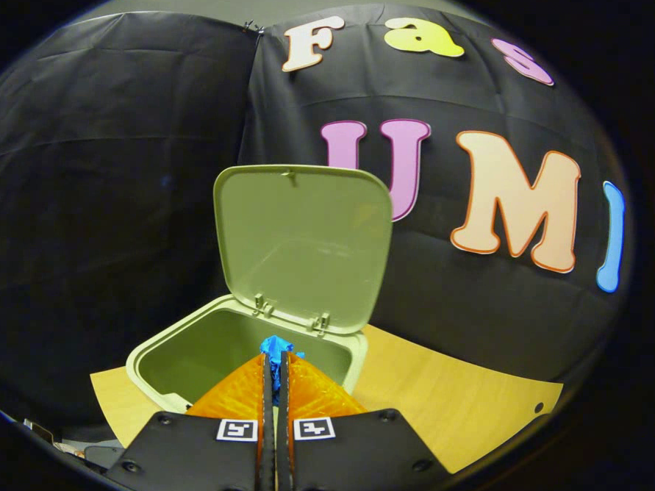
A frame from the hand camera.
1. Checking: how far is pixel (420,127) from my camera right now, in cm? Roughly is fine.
48 cm
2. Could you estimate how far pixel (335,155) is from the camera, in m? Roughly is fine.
0.63 m
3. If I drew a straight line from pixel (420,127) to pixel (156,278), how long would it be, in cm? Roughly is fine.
91 cm
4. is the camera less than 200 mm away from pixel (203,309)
no
